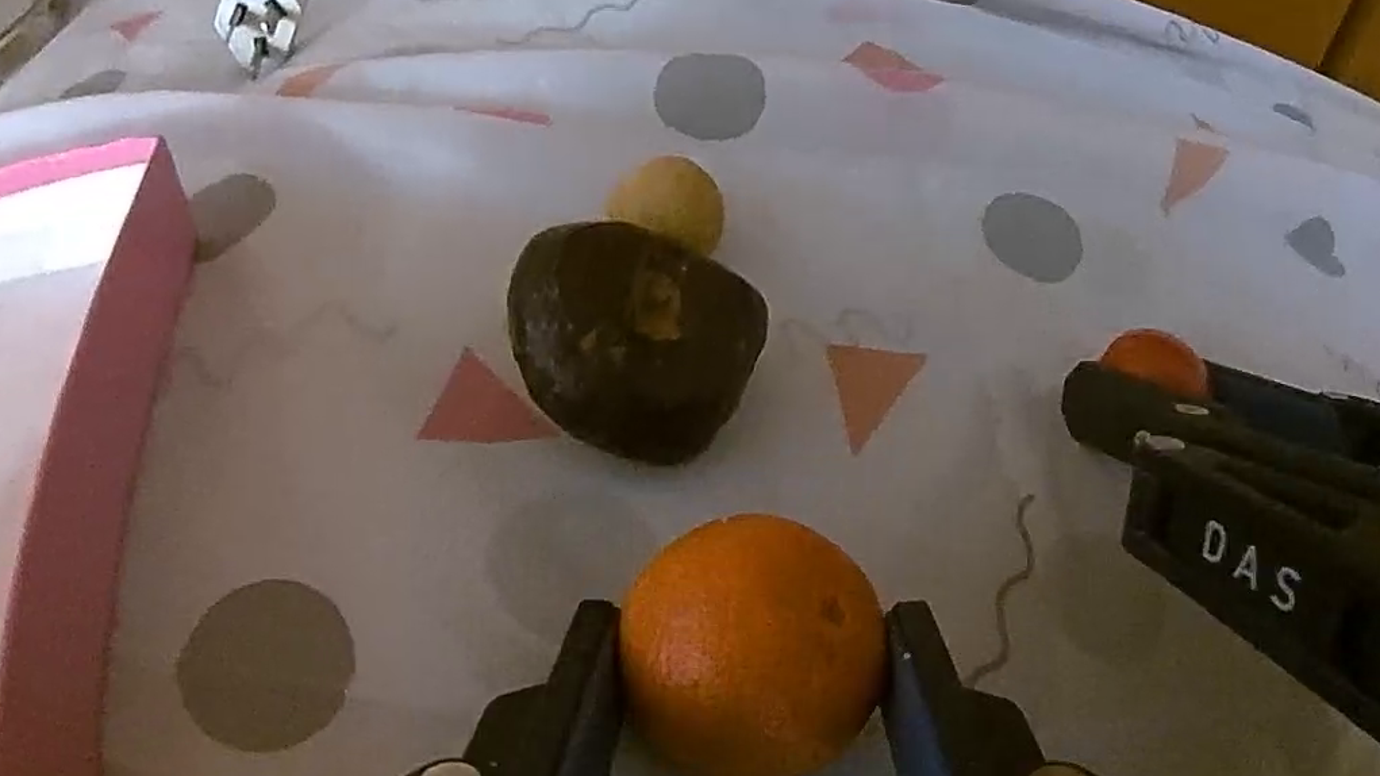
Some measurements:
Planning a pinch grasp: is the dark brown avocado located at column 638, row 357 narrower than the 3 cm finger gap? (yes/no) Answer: No
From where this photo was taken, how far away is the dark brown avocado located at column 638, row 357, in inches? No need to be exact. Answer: 6 in
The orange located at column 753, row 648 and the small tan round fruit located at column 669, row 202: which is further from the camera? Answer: The small tan round fruit
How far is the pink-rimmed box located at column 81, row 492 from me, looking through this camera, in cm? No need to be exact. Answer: 10 cm
